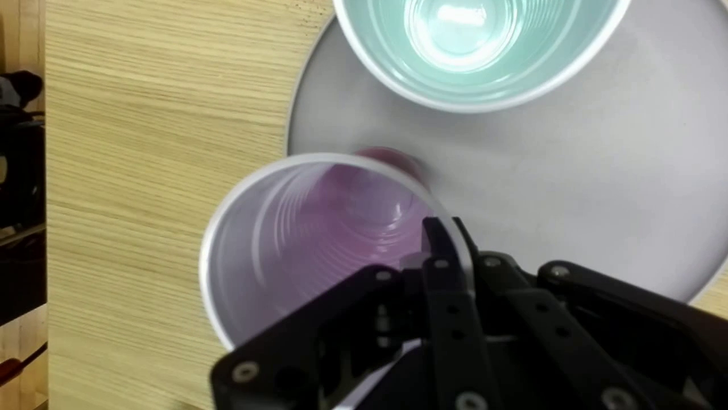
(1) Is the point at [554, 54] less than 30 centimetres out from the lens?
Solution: yes
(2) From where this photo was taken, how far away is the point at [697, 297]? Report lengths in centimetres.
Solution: about 24.9 centimetres
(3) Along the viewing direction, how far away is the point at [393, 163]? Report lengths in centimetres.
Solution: about 25.4 centimetres
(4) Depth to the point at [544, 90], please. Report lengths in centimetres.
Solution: about 13.4 centimetres
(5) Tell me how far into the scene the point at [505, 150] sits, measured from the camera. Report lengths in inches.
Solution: about 10.0 inches
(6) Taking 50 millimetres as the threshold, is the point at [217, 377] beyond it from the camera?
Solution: yes
